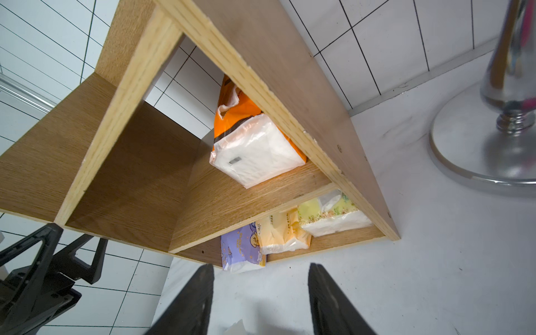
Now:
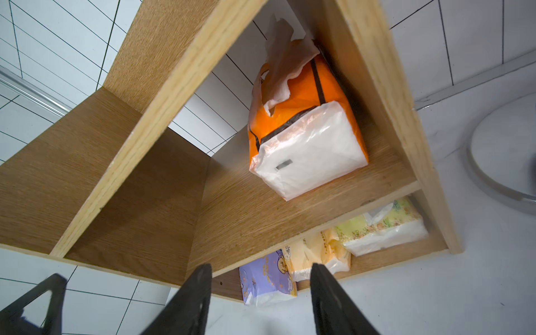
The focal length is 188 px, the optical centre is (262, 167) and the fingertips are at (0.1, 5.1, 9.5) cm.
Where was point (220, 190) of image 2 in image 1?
[203, 173]
